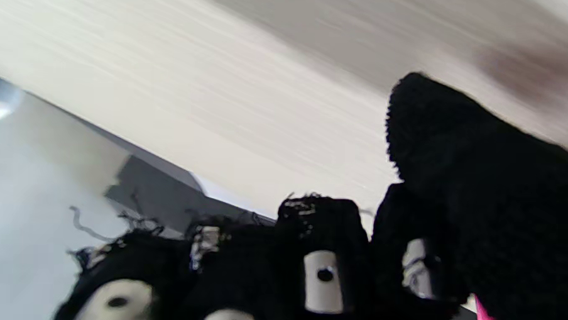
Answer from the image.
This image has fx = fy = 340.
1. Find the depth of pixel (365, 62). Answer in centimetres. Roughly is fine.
11cm
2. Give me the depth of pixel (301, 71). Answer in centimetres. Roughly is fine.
13cm
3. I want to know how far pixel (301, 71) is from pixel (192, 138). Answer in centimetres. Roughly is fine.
16cm
